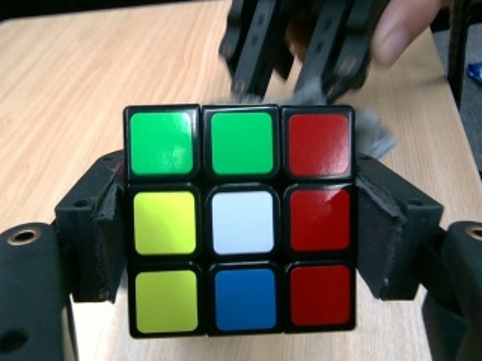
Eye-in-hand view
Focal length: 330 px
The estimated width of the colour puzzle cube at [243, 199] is 0.059 m.
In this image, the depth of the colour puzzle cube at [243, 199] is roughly 0.086 m.
